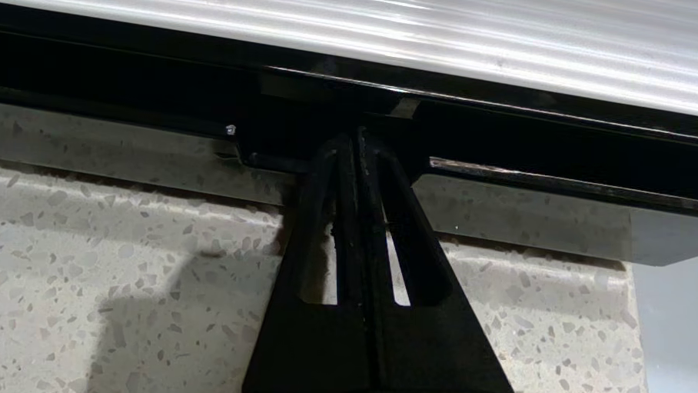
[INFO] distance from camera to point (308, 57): 108 millimetres
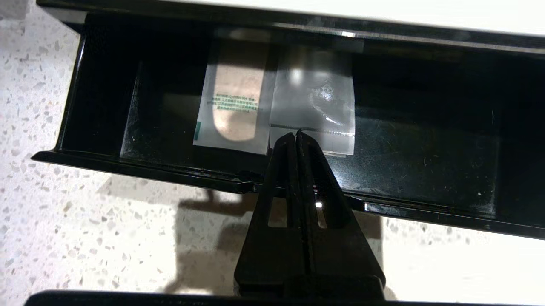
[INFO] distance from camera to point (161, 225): 158 millimetres
